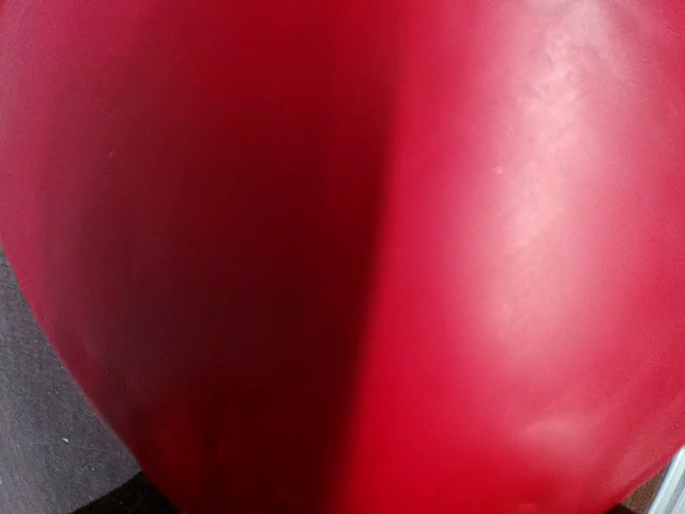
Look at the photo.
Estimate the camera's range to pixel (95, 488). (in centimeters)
Its depth is about 13.2 centimeters.
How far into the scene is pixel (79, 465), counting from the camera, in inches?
I'd say 5.2 inches.
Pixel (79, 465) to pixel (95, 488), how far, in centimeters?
My estimate is 1.5 centimeters.
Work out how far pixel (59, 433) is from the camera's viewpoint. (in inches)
I'd estimate 5.1 inches.
